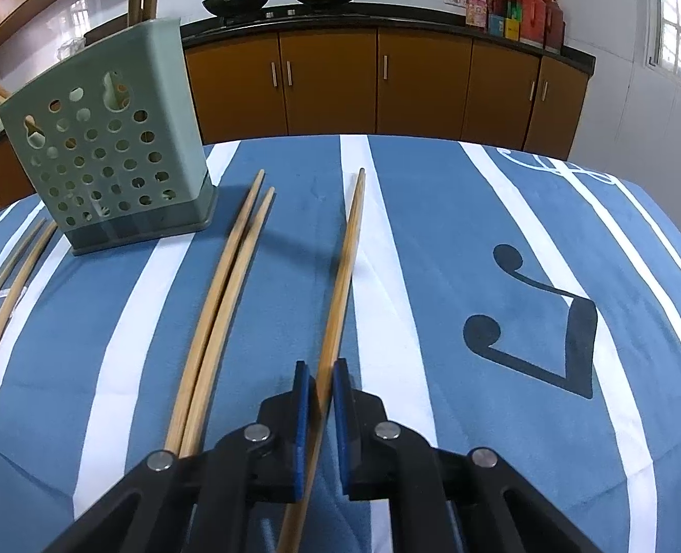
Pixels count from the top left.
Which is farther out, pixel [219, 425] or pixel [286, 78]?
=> Pixel [286, 78].
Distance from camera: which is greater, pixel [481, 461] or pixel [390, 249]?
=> Pixel [390, 249].
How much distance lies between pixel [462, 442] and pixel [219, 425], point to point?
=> ~100 mm.
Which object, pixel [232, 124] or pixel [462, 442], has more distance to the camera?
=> Pixel [232, 124].
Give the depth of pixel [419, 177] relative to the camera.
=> ~250 mm.
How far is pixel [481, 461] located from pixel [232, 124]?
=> ~1403 mm.
